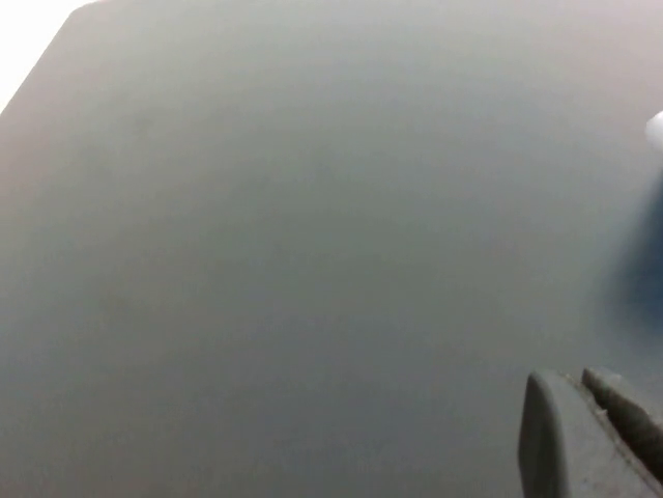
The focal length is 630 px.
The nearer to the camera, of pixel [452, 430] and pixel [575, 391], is pixel [575, 391].
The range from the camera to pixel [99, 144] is 305 mm.
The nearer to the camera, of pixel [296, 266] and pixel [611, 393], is pixel [611, 393].
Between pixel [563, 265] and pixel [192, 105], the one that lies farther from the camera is pixel [192, 105].
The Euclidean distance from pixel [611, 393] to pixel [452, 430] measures 71 mm.
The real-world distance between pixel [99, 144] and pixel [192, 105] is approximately 54 mm.
